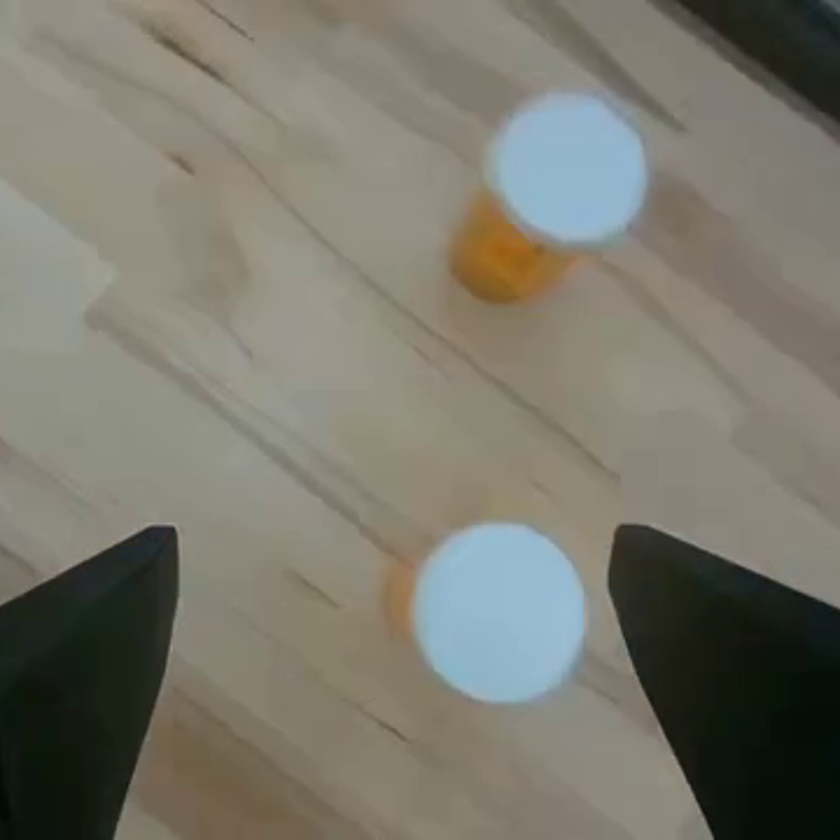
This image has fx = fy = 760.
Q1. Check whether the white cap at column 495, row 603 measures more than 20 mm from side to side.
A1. Yes

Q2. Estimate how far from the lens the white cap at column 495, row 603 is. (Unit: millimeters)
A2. 192

